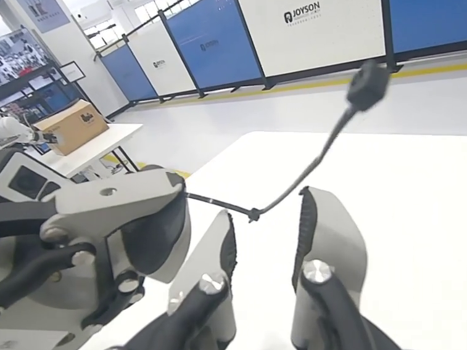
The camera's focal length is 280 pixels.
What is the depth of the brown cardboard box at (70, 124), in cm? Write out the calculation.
True size ≈ 19.9 cm
Edge pixels: (62, 111), (83, 144)
Size in pixels = √((83 − 62)² + (144 − 111)²) = 39 px
Distance from the camera = focal length × true size ÷ size in pixels = 280 × 19.9 ÷ 39 = 142.9 cm
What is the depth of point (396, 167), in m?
0.41
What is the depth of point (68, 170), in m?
1.30
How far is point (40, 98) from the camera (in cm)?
355.7
